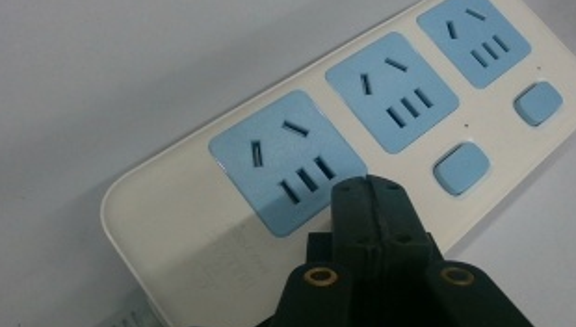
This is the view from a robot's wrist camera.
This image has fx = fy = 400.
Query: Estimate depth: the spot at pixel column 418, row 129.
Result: 0.124m
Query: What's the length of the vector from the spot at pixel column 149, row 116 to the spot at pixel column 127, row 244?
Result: 0.059m
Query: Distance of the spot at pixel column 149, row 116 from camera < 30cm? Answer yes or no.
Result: yes
